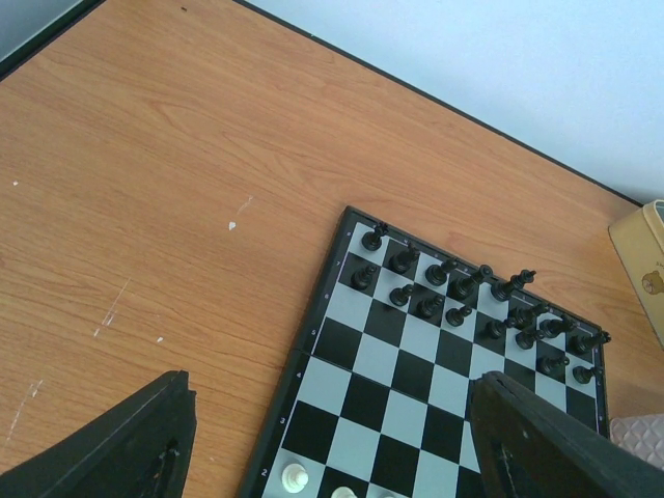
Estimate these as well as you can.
Prompt: Can you tell how far the spot at pixel x=138, y=332 is from the camera?
Response: roughly 27.7 cm

Prompt: What's the range from the camera to the spot at pixel x=117, y=99?
Response: roughly 36.2 cm

Prompt: Work out how far the spot at pixel x=338, y=94 is from the camera's viewpoint.
Response: roughly 45.9 cm

Prompt: From the camera, how far is the spot at pixel x=181, y=39?
Response: roughly 42.2 cm

Prompt: How far does the spot at pixel x=321, y=155 lie from the point of view of this shot?
Response: roughly 40.7 cm

Prompt: What distance is the spot at pixel x=662, y=142 from the camera at?
Response: roughly 50.7 cm

